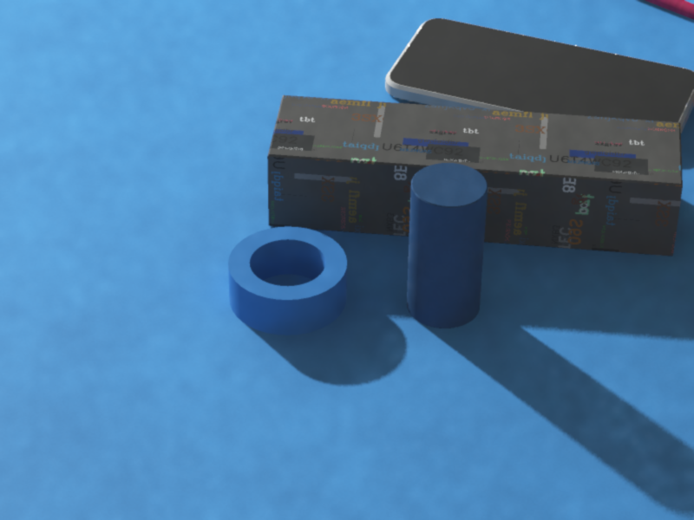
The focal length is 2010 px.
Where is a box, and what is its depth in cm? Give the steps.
Location: (517, 157)
Edges: (267, 160), (681, 189)
Apparent size = √((681 - 267)² + (189 - 160)²) = 415 px
Physical size ≈ 17.9 cm
Depth = focal length · physical size / apparent size = 2010 · 17.9 / 415 = 86.7 cm
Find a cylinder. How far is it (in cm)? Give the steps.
Location: (446, 244)
Edges: (443, 328), (450, 163)
Apparent size = √((450 - 443)² + (328 - 163)²) = 165 px
Physical size ≈ 7.0 cm
Depth = focal length · physical size / apparent size = 2010 · 7.0 / 165 = 85.3 cm
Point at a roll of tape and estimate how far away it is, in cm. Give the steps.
Location: (287, 301)
Edges: (229, 281), (346, 281)
Apparent size = 346 - 229 = 117 px
Physical size ≈ 4.9 cm
Depth = focal length · physical size / apparent size = 2010 · 4.9 / 117 = 84.2 cm
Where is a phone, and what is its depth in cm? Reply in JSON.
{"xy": [534, 75], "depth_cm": 98.0}
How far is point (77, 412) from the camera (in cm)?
79.7
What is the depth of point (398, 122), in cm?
89.1
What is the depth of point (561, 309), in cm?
85.1
